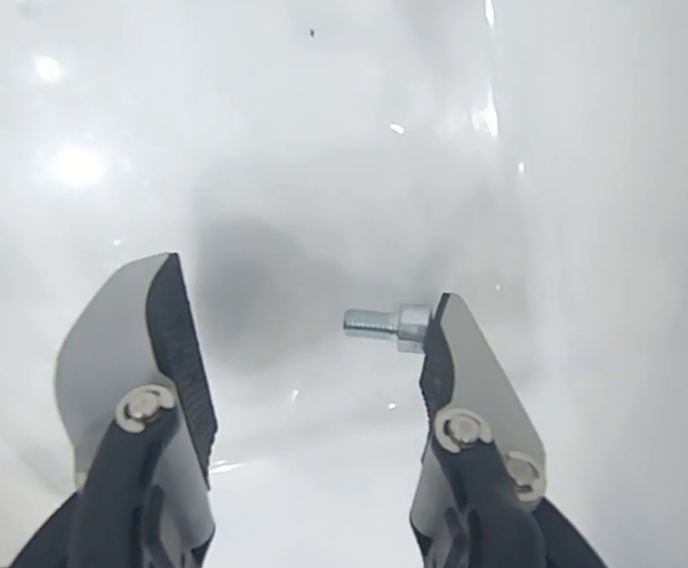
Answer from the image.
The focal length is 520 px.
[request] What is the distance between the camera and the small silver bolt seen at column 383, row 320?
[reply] That's 13.1 cm.
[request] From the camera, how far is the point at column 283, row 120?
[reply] Around 10.6 cm.
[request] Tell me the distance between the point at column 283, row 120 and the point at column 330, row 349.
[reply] Approximately 6.0 cm.
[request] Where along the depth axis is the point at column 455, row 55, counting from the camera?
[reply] 10.2 cm, roughly.
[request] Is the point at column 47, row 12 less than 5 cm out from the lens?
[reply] nope
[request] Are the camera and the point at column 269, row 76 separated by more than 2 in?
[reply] yep
